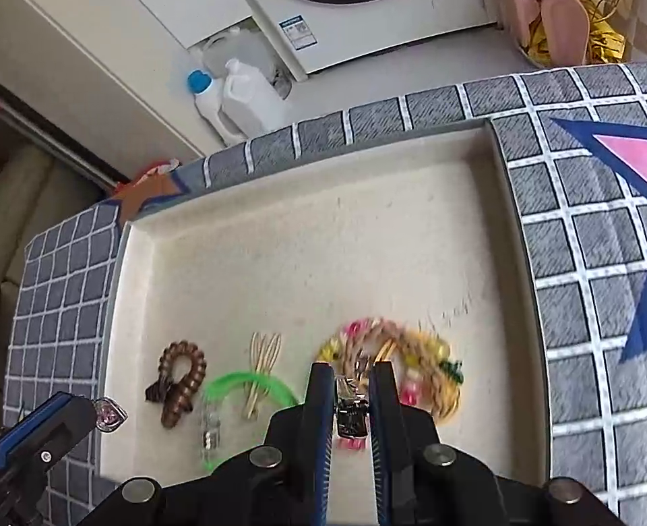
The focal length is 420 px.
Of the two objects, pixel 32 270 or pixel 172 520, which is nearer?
pixel 172 520

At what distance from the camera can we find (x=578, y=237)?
0.201 m

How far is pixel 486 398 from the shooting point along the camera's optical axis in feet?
0.626

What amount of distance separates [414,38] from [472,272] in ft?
3.390

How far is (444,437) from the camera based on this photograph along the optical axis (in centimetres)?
19.2

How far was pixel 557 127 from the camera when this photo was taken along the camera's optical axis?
0.744ft

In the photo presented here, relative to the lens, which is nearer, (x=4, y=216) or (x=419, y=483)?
(x=419, y=483)

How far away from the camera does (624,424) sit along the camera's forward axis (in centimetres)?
15.5

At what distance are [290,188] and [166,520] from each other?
0.790 feet

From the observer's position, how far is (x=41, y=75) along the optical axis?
71.5 centimetres

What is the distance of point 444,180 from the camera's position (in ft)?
0.813

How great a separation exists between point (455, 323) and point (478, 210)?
6.9cm

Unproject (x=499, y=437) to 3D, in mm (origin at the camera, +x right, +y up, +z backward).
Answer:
(87, -87, -180)

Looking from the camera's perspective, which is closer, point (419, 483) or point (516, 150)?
point (419, 483)

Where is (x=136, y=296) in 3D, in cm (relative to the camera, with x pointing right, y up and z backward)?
(-15.6, -2.7, -32.1)

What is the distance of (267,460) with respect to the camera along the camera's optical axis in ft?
0.254

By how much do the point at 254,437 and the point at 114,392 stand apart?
0.415ft
